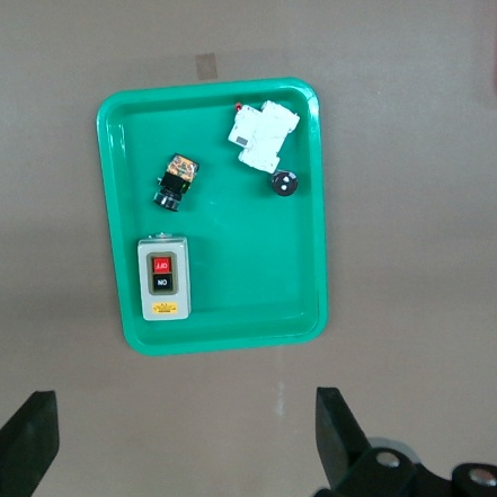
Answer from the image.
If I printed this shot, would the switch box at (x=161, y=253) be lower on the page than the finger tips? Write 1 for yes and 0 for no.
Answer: 0
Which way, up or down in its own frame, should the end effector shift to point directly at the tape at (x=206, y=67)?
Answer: up
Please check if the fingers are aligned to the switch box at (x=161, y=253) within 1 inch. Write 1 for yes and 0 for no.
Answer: 0
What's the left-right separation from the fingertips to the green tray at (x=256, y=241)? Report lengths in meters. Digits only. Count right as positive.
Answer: 0.061
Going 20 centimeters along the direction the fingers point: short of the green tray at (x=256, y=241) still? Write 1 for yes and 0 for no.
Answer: 1
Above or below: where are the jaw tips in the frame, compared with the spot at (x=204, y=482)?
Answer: above
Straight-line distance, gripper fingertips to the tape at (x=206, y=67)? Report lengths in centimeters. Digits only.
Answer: 44.6
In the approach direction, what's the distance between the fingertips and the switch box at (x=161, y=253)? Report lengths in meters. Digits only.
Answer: 0.351
